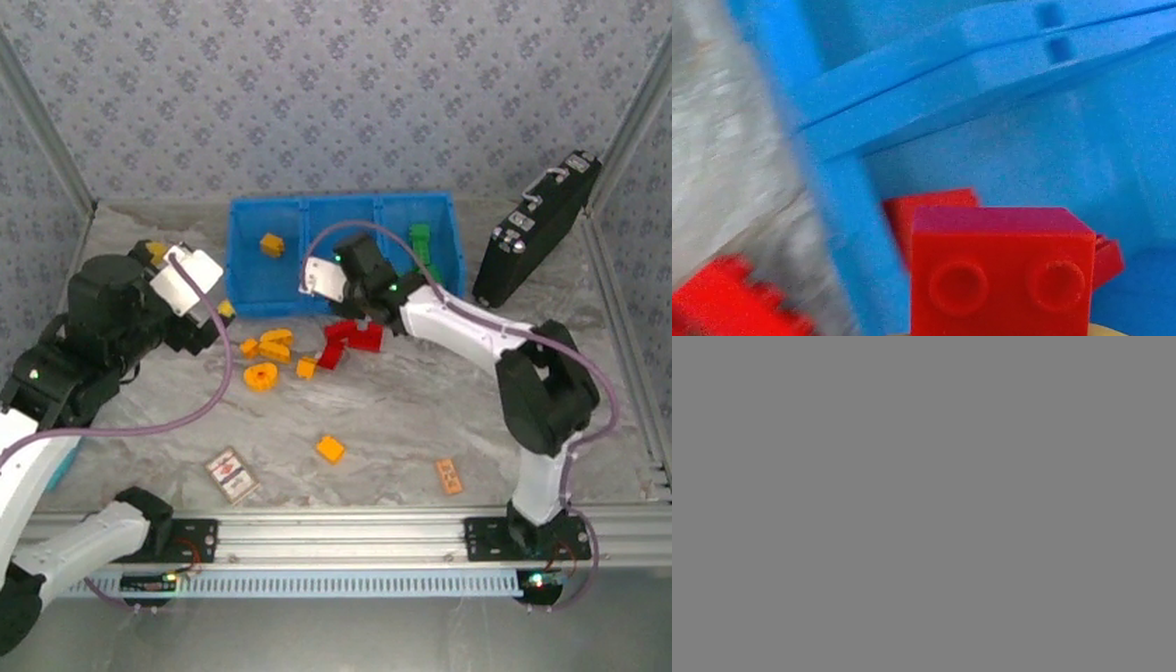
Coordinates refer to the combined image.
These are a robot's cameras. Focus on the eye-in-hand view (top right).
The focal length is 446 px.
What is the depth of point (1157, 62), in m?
0.278
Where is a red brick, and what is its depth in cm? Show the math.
Position in the image: (1001, 327)
Endpoints: (911, 331), (1087, 335)
Apparent size = sqrt((1087 - 911)^2 + (335 - 331)^2) = 176 px
Actual size ≈ 3.0 cm
Distance from the camera = focal length * actual size / apparent size = 446 * 3.0 / 176 = 7.6 cm
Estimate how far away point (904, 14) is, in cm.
23.1
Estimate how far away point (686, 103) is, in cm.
17.4
